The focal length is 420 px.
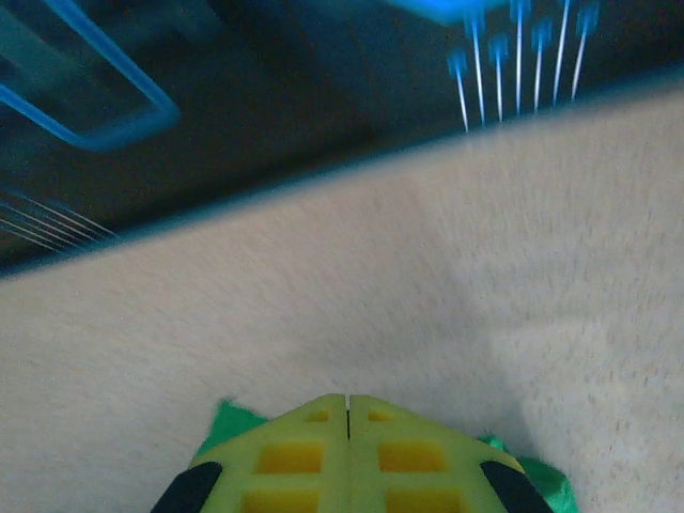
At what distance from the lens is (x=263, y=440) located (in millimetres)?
71

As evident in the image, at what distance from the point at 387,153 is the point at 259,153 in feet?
0.483

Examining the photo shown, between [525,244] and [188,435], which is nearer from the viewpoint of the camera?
[525,244]

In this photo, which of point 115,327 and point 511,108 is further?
point 115,327

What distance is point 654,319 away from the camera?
1.110 feet

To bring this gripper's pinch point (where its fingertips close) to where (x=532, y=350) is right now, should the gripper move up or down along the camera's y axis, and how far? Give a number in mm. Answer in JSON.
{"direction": "down", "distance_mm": 43}

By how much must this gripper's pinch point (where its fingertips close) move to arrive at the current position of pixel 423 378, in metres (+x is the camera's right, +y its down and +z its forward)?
(0.072, 0.074, 0.292)

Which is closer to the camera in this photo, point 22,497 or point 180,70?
point 180,70

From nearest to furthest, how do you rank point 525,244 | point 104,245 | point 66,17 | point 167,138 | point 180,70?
1. point 66,17
2. point 180,70
3. point 525,244
4. point 167,138
5. point 104,245

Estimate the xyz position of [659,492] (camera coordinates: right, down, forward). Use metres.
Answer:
(0.230, 0.168, 0.302)

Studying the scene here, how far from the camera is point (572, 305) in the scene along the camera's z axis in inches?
14.29

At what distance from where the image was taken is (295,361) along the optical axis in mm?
434

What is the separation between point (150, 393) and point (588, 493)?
0.444 metres

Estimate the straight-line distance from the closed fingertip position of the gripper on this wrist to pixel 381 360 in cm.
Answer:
31.9

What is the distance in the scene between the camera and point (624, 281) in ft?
1.163

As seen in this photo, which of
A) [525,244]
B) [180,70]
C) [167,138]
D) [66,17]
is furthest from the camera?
[167,138]

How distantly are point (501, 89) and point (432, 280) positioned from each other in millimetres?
205

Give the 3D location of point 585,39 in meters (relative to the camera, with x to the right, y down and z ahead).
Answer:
(0.216, -0.199, 0.370)

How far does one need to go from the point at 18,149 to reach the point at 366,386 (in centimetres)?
43.0

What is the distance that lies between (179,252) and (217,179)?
111 mm

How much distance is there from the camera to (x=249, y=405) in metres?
0.435

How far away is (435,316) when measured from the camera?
0.400 metres

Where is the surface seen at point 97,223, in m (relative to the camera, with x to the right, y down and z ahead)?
(-0.340, -0.051, 0.574)

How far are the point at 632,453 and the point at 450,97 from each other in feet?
1.143

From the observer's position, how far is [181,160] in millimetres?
473

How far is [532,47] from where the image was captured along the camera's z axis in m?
0.375

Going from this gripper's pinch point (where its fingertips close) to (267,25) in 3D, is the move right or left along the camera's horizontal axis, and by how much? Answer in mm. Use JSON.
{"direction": "left", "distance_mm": 62}
